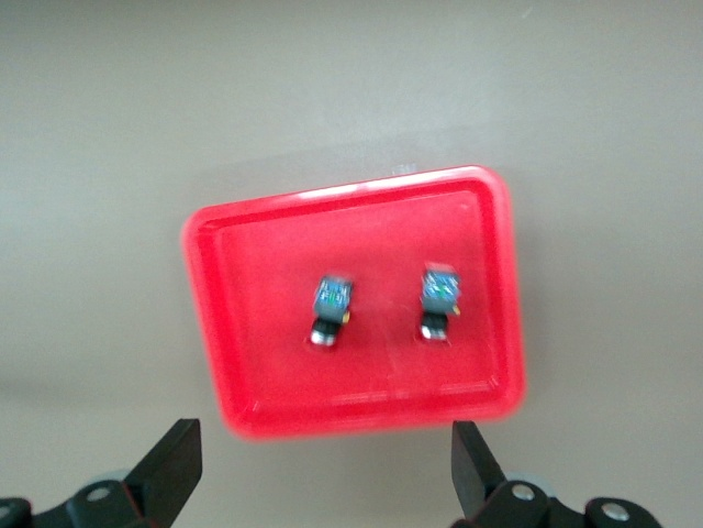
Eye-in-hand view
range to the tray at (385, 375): 47.5 cm.
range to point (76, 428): 53.0 cm.
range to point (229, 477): 52.2 cm.
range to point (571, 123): 40.7 cm.
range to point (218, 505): 53.2 cm.
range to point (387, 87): 41.6 cm.
